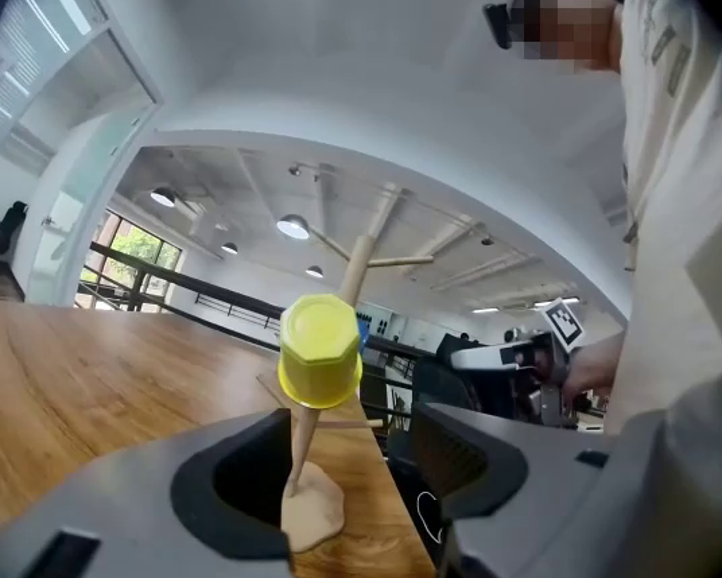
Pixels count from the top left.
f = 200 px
From the lens, the surface at (x=344, y=233) is about 19.4 ft away.
Going straight from the surface at (x=208, y=306) to the surface at (x=200, y=410) covers 25.2 ft.
Between the surface at (x=228, y=178) and the surface at (x=200, y=410), the one closer to the camera is the surface at (x=200, y=410).
